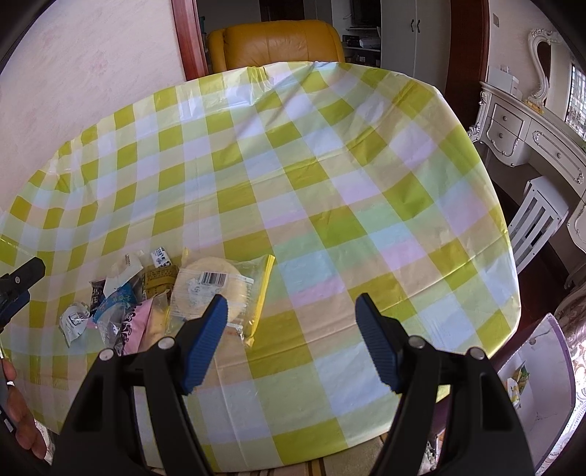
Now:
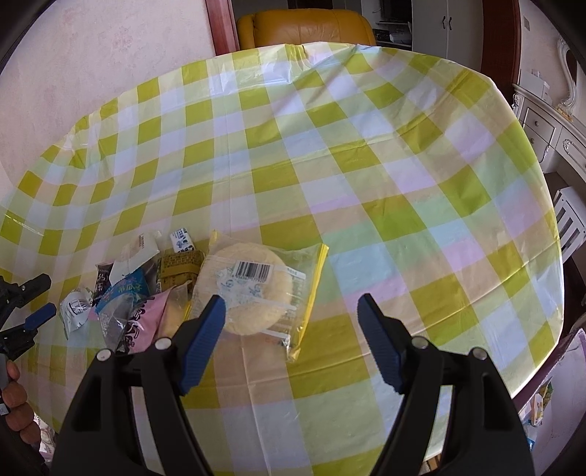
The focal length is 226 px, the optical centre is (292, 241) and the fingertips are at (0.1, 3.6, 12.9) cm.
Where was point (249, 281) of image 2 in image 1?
[211, 286]
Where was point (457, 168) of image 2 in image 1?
[400, 176]
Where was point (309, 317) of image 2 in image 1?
[260, 313]
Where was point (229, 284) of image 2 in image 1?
[197, 290]
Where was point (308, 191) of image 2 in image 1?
[263, 209]
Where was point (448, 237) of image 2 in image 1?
[388, 240]
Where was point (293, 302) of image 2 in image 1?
[244, 301]
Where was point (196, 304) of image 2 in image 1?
[174, 307]
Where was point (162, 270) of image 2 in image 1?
[146, 283]
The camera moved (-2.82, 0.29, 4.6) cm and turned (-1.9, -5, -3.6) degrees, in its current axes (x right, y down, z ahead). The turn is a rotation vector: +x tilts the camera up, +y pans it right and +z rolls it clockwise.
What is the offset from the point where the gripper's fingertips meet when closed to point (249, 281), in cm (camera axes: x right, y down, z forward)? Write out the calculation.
In image 1: (211, 286)
Lens distortion: too large to triangulate
Depth by eye ≈ 14.9 cm
Right of the camera = (x - centre x) * depth / focal length = (249 - 292) * 14.9 / 226 = -2.8 cm
Down from the camera = (y - centre y) * depth / focal length = (281 - 241) * 14.9 / 226 = 2.6 cm
From the fingertips = (right, down, depth) - fingertips = (-2.8, 2.6, 14.9) - (0.1, 3.6, 12.9) = (-2.9, -1.0, 2.0) cm
Would the fingertips close on that exact spot? no
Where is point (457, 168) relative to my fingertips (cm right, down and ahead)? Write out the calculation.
In image 1: (400, 176)
Lens distortion: too large to triangulate
Depth by eye ≈ 22.2 cm
Right of the camera ≈ 21.3 cm
Down from the camera ≈ -9.4 cm
From the fingertips = (right, down, depth) - fingertips = (21.3, -9.4, 22.2) - (0.1, 3.6, 12.9) = (21.2, -13.0, 9.3) cm
Would the fingertips close on that exact spot? no
